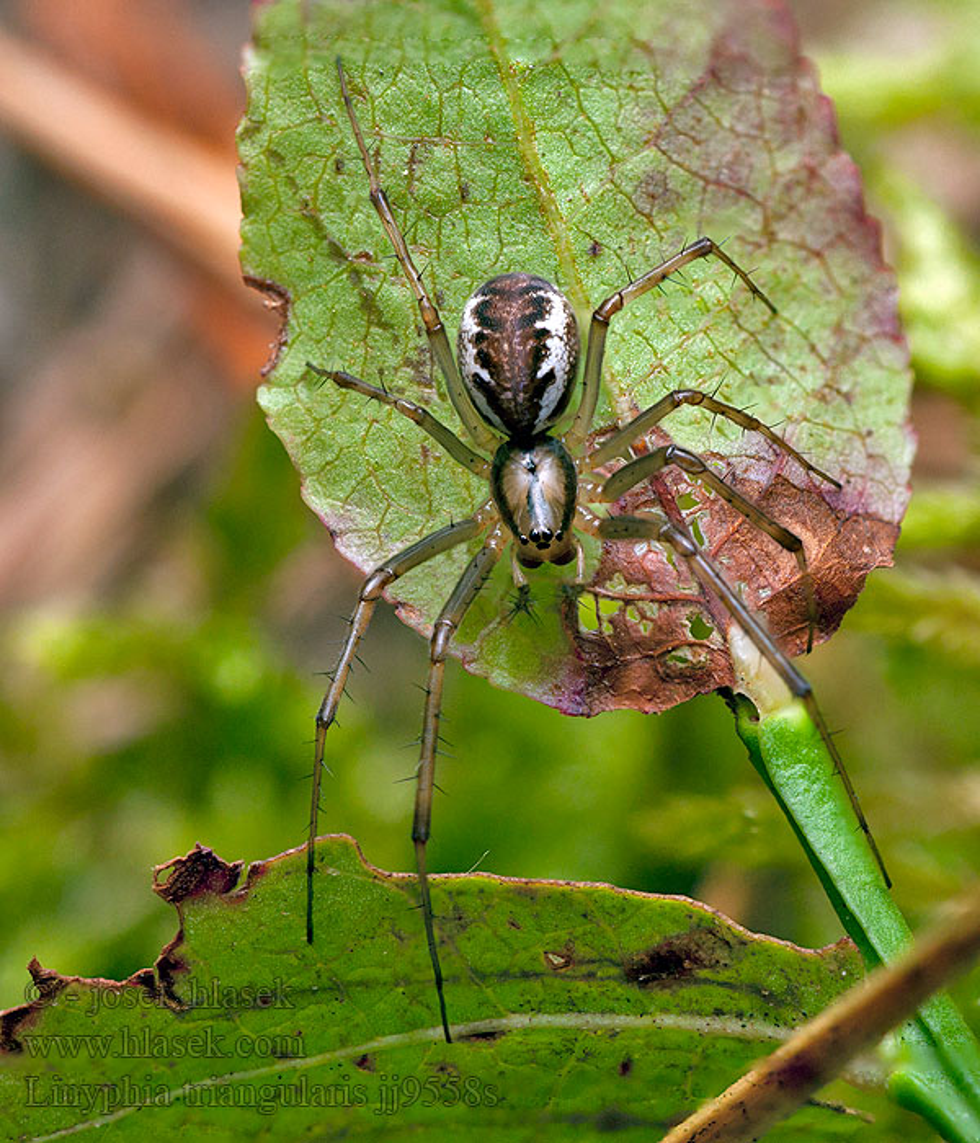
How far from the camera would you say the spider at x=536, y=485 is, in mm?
36mm.
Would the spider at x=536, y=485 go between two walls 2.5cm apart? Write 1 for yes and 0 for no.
1
